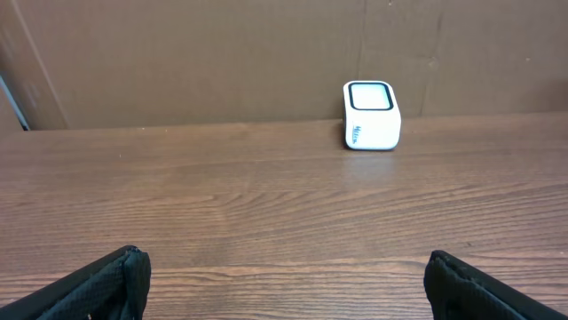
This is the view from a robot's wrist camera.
For this image, determine the depth of the surface at x=72, y=238. Give it in inches. Answer in a sentence. Answer: The surface at x=72, y=238 sits 13.2 inches from the camera.
What depth would a depth sensor at the camera report for the surface at x=422, y=73 (inches)? Answer in a sentence. Answer: The z-distance from the camera to the surface at x=422, y=73 is 23.1 inches.
What's the as-the-crow-flies distance from the surface at x=253, y=282 to the surface at x=259, y=112 (inches)? Answer in a sentence. Answer: A string stretched from the surface at x=253, y=282 to the surface at x=259, y=112 would measure 16.3 inches.
So how far away from us is the surface at x=253, y=282 in this picture (inches)? Answer in a sentence. Answer: The depth of the surface at x=253, y=282 is 11.0 inches.
